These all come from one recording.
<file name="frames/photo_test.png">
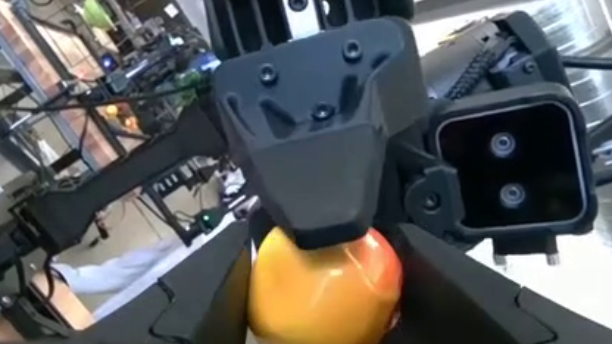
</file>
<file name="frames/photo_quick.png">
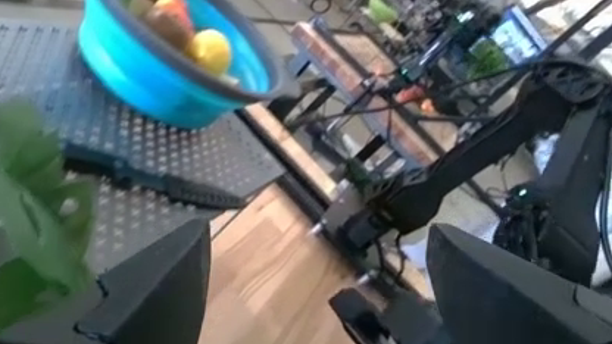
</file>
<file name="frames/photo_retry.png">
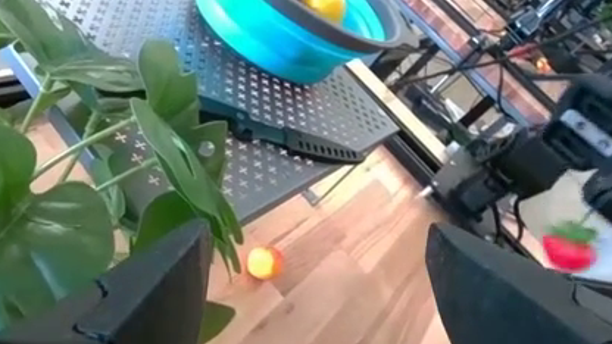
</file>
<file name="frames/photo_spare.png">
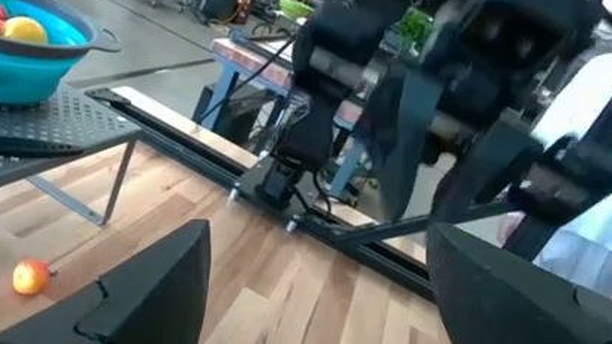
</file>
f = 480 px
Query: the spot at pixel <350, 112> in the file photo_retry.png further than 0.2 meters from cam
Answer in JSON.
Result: {"value": true}
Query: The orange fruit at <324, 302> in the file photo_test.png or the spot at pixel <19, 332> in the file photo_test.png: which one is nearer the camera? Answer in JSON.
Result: {"value": "orange fruit at <324, 302> in the file photo_test.png"}
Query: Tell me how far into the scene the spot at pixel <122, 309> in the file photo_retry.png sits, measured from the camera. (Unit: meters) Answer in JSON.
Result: {"value_m": 0.064}
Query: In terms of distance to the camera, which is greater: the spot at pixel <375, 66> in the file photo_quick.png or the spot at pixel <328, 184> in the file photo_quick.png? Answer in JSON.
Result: {"value": "spot at pixel <375, 66> in the file photo_quick.png"}
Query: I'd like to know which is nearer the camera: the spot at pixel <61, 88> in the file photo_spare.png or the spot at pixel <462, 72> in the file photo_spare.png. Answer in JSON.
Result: {"value": "spot at pixel <462, 72> in the file photo_spare.png"}
